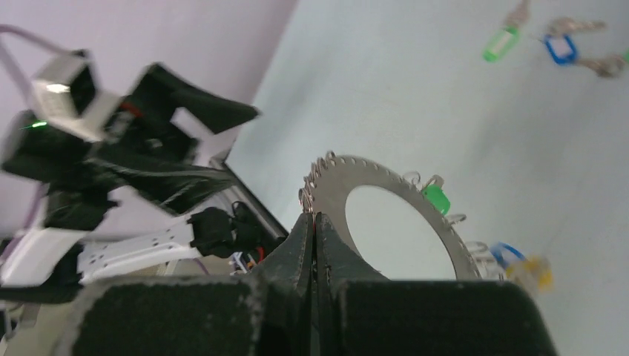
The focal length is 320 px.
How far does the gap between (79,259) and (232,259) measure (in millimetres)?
299

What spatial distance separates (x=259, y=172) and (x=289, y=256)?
66.5 centimetres

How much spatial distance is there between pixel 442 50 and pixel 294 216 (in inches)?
15.45

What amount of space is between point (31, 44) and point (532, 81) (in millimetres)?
807

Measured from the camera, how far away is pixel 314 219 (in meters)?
0.127

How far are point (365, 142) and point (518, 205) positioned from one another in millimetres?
252

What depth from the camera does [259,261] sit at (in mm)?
676

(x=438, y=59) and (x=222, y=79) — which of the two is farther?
(x=222, y=79)

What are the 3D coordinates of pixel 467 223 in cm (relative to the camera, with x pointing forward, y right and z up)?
(42.1, 19.9, -5.9)

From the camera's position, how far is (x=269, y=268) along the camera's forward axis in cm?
8.0

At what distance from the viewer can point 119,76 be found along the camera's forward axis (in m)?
0.670

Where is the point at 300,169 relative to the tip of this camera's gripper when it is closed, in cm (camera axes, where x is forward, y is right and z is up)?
(50.2, -3.4, 3.7)

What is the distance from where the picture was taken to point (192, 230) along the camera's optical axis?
0.588 meters

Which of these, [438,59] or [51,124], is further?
[438,59]

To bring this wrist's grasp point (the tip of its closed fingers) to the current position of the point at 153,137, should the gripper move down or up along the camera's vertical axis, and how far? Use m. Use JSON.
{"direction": "up", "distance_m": 0.061}

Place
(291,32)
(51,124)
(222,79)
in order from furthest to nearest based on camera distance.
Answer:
(222,79) → (291,32) → (51,124)

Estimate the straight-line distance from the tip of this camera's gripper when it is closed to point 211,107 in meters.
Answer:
0.249

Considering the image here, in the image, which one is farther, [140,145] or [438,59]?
[438,59]

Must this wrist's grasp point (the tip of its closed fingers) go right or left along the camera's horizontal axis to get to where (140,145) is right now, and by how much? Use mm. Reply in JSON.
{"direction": "left", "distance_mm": 179}

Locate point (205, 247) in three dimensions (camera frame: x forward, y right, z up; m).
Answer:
(0.577, -0.203, -0.123)

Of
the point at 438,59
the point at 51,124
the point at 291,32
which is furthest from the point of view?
the point at 291,32

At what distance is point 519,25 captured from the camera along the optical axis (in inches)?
16.32

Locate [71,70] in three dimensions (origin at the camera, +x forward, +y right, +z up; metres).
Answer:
(0.263, -0.205, 0.091)

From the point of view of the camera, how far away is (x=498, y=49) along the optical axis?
16.87 inches

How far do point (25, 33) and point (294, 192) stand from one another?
0.552m

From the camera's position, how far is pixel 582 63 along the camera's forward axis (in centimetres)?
36.3

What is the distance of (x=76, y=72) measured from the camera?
10.45 inches
